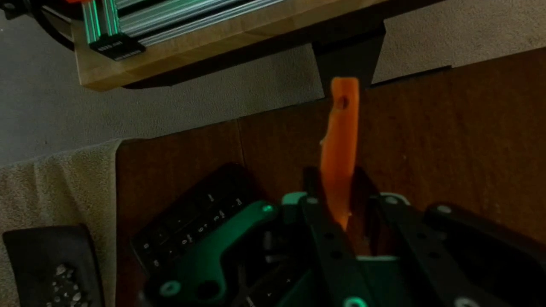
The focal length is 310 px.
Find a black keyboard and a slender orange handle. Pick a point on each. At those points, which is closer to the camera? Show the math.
Black keyboard: at (224, 192), depth ≈ 29.9 cm
Slender orange handle: at (338, 158), depth ≈ 15.4 cm
Depths: 15.4 < 29.9
Closer to the camera: slender orange handle
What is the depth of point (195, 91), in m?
1.162
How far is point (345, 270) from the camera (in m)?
0.080
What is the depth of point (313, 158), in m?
0.300
